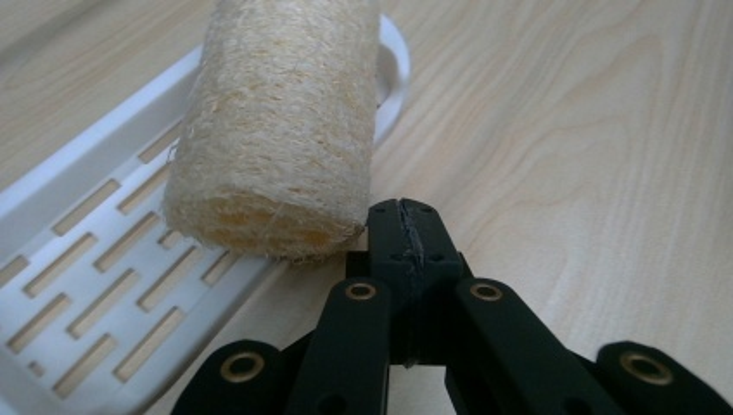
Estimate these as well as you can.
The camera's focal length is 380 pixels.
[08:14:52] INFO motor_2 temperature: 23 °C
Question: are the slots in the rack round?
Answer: no, they're long and narrow

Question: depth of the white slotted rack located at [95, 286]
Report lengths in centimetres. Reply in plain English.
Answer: Somewhere near 10.7 centimeters.

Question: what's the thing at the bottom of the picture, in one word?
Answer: gripper

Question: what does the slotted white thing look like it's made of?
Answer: white plastic

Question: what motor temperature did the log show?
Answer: 23 °C

